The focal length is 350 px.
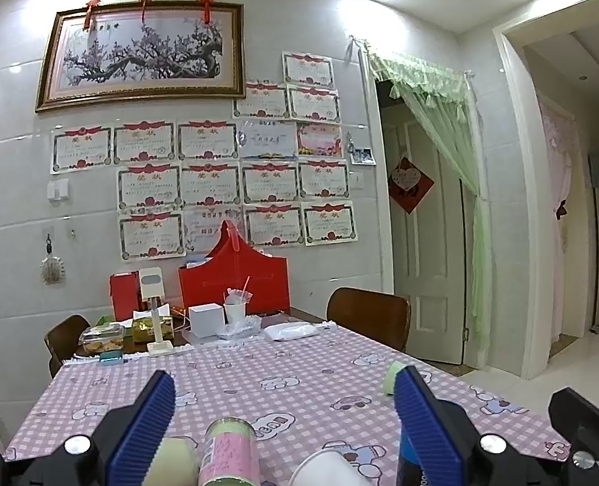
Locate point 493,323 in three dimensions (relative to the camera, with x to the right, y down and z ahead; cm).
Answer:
(139.6, 53.7, 217.6)

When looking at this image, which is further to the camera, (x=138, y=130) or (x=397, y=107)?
(x=397, y=107)

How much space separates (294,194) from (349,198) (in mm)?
293

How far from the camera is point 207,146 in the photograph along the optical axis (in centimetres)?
145.9

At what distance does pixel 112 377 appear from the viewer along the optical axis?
2.228ft

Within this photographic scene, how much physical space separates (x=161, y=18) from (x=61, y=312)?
1440 millimetres

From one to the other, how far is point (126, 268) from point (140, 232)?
161 mm

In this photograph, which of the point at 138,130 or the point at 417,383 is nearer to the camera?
the point at 417,383

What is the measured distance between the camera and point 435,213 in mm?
2396

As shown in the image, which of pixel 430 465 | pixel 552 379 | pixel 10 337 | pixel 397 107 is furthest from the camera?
pixel 397 107

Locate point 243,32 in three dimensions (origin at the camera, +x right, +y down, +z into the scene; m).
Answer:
(-0.261, -1.061, 1.502)

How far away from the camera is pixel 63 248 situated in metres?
1.21

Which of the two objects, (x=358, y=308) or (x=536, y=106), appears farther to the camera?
(x=536, y=106)

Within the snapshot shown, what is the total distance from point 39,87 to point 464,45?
8.868 ft

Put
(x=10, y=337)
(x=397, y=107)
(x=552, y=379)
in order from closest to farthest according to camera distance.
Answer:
(x=10, y=337) < (x=552, y=379) < (x=397, y=107)

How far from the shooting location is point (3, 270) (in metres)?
1.09

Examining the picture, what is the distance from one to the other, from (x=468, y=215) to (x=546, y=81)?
1.45 m

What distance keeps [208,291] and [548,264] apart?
210.6 centimetres

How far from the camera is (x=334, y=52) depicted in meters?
1.72

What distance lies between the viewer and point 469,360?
7.409 feet

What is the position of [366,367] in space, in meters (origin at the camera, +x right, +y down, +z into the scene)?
(0.146, 0.262, 0.700)

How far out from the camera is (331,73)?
170.8 centimetres

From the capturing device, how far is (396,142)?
2545 mm
